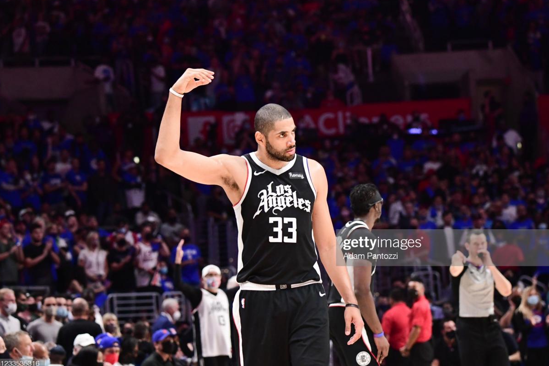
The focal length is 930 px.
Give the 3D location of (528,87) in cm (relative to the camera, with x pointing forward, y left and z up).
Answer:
(2316, -631, 237)

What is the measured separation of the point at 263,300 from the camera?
5648 millimetres

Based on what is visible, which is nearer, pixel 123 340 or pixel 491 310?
pixel 491 310

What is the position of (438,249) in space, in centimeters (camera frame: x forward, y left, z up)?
(1691, -299, -121)

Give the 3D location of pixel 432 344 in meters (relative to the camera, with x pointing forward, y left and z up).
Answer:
(12.49, -2.12, -2.17)

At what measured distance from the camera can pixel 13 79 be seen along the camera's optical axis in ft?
71.8

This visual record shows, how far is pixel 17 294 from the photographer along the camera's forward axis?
39.8 ft

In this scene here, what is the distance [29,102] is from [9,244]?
9.16 metres

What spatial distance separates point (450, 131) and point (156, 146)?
1647cm

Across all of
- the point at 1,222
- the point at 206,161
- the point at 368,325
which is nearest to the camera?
the point at 206,161

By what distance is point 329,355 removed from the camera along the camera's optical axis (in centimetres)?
566

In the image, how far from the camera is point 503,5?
24898 mm

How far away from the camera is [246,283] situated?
574 centimetres

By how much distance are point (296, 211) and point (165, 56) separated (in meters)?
17.0

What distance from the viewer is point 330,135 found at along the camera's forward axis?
21261 millimetres

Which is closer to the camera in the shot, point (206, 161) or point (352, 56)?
point (206, 161)

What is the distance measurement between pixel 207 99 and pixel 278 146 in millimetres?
15954

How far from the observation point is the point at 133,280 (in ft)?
50.5

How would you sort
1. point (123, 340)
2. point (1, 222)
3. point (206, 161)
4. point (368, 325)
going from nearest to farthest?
point (206, 161), point (368, 325), point (123, 340), point (1, 222)

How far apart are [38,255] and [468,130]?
11.1 m

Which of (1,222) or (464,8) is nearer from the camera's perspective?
(1,222)

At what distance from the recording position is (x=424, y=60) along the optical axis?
23876 mm

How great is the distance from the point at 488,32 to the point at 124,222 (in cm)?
1287
